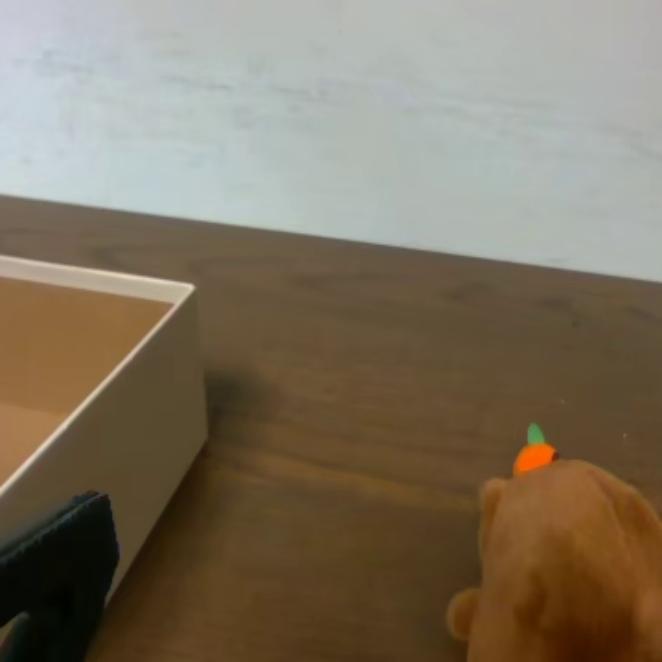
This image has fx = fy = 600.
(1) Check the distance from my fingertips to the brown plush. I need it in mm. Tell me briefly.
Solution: Estimated at 112 millimeters.
